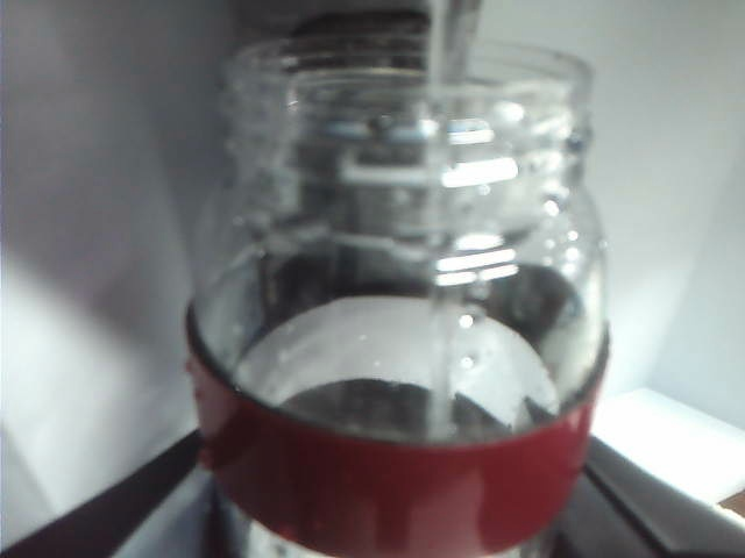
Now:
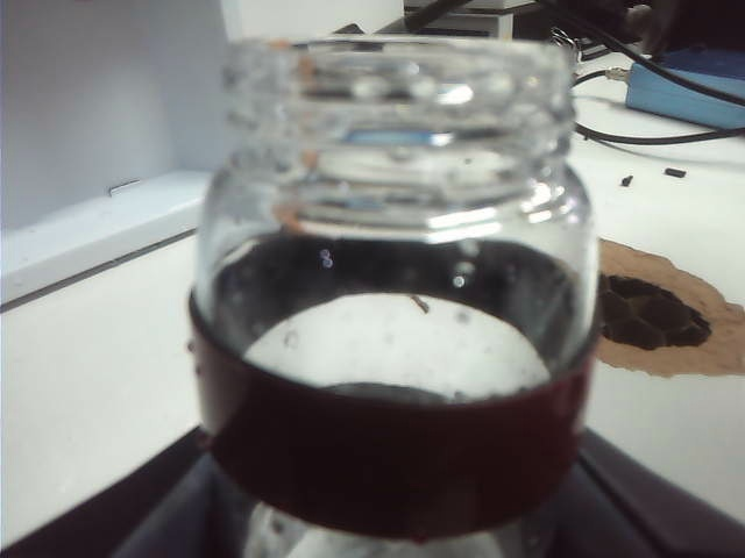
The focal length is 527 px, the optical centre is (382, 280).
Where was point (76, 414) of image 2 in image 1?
out of view
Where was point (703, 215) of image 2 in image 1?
out of view
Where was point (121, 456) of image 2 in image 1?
out of view
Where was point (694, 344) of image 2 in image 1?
out of view
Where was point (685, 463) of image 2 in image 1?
out of view
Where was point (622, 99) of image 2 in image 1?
out of view
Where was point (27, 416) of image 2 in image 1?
out of view
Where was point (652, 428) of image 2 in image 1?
out of view
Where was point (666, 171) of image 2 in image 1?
out of view
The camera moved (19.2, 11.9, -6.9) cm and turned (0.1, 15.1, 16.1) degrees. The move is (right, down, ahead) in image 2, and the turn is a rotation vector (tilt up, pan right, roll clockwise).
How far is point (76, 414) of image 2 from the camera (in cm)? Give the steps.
Same point in image 1: out of view, so can't triangulate
Depth ≈ 21.0 cm
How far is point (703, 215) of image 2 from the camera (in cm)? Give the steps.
Same point in image 1: out of view, so can't triangulate
Depth ≈ 28.6 cm
